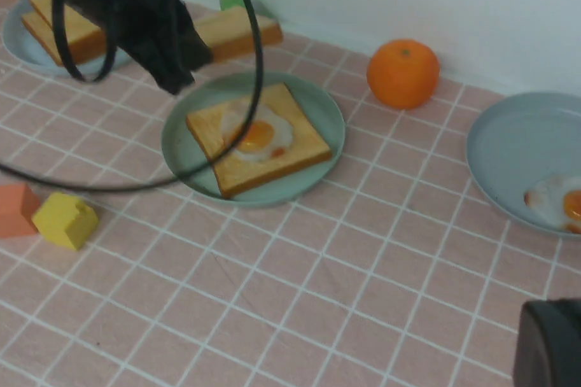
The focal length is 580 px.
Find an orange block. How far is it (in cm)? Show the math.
Location: (12, 201)
Endpoints: (8, 184), (14, 236)
Size in the image = sqrt((14 - 8)^2 + (236 - 184)^2) = 52 px
Real size ≈ 4.7 cm
Distance from the camera = focal length * real size / size in the image = 580 * 4.7 / 52 = 52.4 cm
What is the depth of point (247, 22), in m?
0.56
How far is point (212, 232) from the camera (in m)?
0.54
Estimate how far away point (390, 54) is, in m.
0.60
